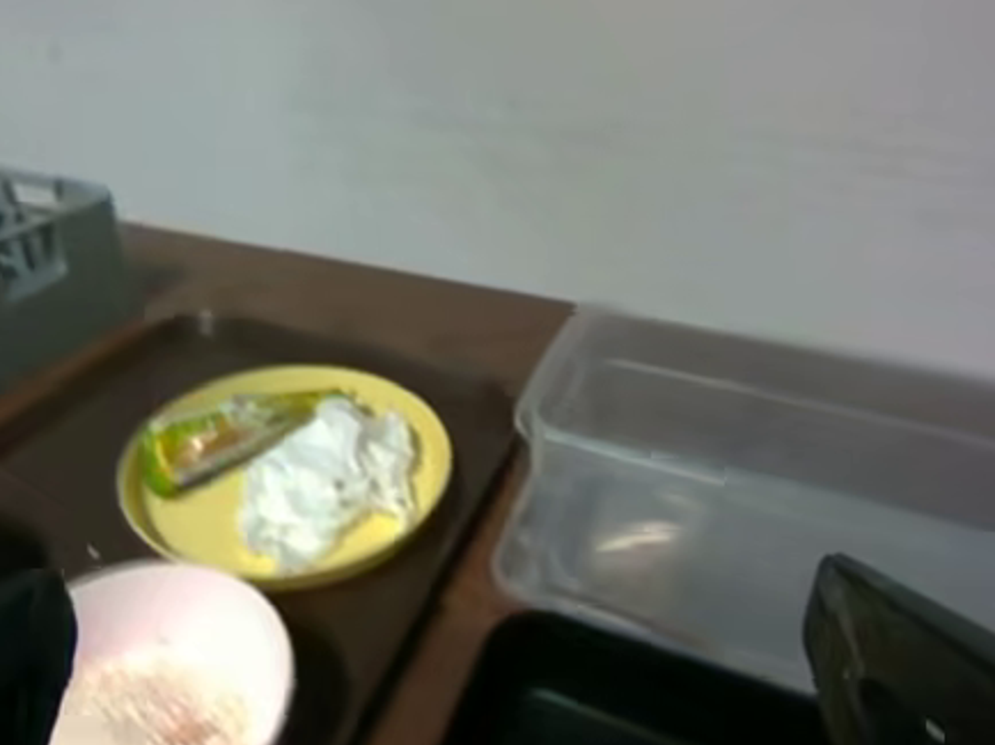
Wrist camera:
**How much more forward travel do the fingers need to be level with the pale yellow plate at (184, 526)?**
251mm

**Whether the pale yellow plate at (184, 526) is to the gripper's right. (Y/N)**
N

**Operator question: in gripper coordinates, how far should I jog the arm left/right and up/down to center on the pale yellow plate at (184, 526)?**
left by 130mm, down by 178mm

